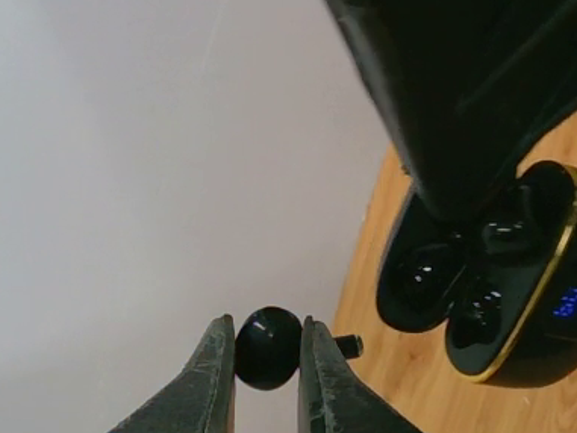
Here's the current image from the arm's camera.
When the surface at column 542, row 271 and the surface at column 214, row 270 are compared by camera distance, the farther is the surface at column 214, row 270.
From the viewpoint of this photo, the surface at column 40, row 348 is 616 mm away.
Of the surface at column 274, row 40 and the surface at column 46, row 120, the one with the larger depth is the surface at column 274, row 40.
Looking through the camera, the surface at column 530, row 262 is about 140 mm away.
